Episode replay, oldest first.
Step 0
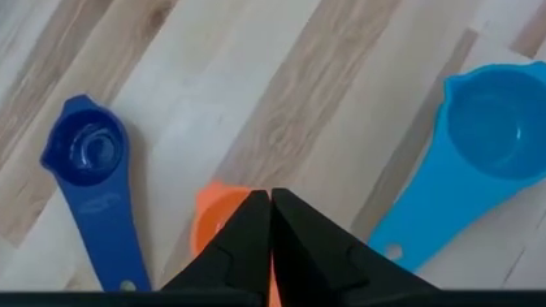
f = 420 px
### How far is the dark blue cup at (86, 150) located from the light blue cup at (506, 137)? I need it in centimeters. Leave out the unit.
26.7

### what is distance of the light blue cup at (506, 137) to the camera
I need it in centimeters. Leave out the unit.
26.8

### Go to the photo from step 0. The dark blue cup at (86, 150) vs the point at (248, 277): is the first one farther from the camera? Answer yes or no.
Yes.

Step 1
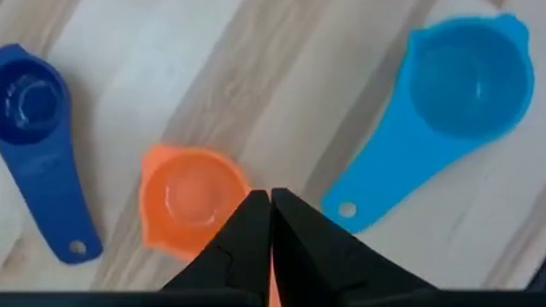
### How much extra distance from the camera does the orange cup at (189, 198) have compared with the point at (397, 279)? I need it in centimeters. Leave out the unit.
18.4

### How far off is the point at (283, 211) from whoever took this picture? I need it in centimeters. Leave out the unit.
9.1

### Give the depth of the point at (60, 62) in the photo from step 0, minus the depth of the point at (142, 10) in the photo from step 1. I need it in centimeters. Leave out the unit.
3.9

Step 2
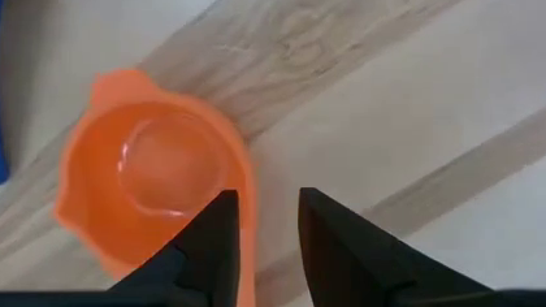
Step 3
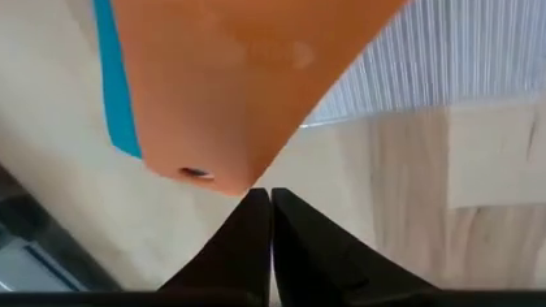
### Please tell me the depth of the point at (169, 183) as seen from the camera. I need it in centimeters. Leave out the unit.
21.3

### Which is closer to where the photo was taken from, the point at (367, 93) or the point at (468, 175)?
point at (367, 93)

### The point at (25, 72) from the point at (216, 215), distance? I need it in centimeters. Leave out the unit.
11.9

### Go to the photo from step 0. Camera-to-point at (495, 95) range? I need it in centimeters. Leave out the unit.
25.9

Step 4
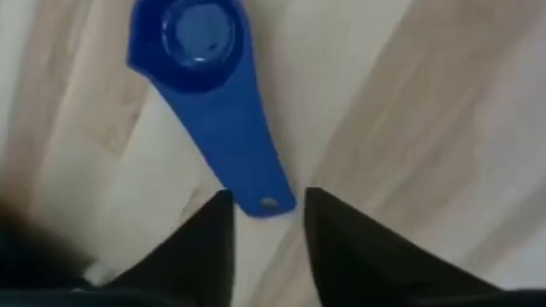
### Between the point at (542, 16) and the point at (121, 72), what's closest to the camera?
point at (542, 16)

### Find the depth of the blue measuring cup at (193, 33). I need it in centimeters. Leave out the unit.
19.1

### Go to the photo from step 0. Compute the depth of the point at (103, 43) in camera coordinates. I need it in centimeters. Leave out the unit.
29.1

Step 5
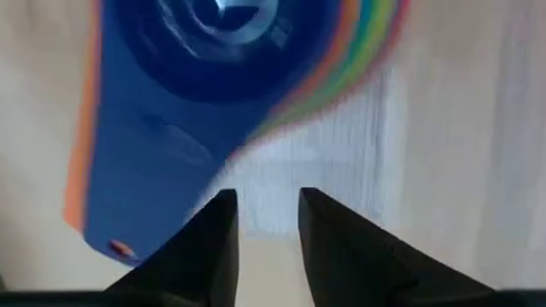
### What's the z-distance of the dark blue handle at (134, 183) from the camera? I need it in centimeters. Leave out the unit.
20.6

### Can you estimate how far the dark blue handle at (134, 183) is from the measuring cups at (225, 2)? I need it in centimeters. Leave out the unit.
10.0

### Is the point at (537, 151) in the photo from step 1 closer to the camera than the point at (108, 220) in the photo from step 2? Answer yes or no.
No.

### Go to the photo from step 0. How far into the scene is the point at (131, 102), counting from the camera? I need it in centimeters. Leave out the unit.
28.5

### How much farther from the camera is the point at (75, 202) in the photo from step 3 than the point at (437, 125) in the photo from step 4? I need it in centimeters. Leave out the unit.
3.3

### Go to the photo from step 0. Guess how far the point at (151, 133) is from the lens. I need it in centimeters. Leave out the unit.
28.2

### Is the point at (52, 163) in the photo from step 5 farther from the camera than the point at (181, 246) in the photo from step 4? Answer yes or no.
Yes.

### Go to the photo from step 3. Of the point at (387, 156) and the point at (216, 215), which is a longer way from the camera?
point at (216, 215)

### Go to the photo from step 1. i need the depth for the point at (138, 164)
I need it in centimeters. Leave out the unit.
25.7

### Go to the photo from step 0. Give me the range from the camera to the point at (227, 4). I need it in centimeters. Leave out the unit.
29.2

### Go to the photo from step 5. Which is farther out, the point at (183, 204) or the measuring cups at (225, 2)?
point at (183, 204)

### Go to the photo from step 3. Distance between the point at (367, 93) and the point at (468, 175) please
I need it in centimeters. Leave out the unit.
6.6

